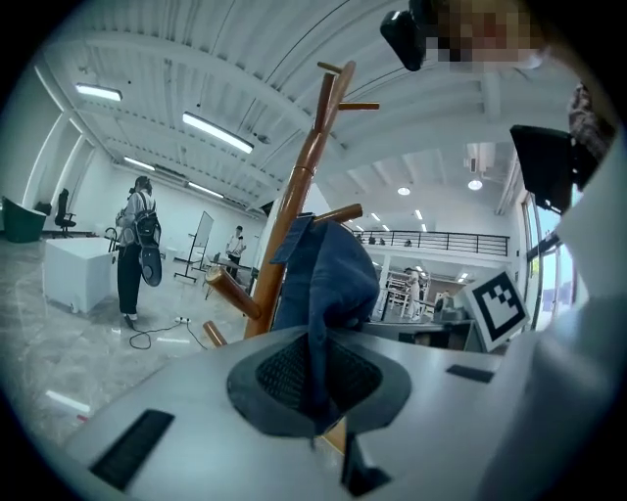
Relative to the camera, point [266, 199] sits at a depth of 13.8 feet.
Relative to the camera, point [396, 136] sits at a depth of 4.6 feet.
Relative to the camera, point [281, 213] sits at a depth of 0.6 feet.
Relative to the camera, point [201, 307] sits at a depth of 7.2 feet.
